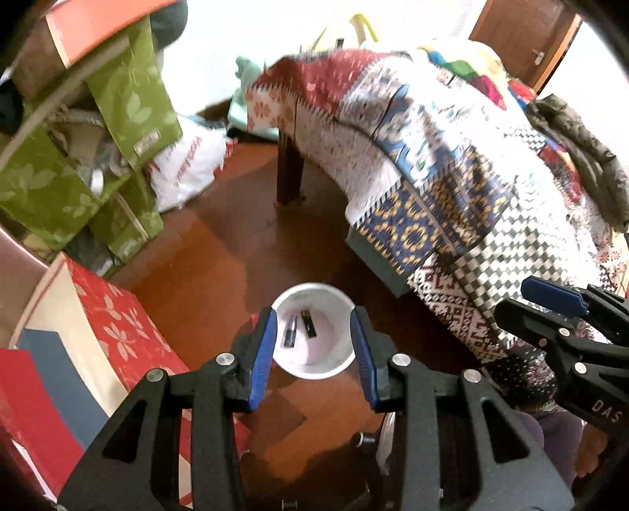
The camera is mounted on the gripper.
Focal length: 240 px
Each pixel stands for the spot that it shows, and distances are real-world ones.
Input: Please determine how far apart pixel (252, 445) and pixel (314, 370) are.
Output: About 31.2cm
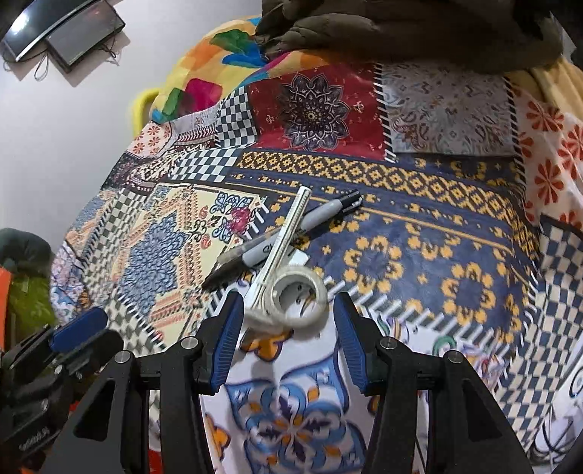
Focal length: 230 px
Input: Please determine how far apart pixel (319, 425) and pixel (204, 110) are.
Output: About 55.6cm
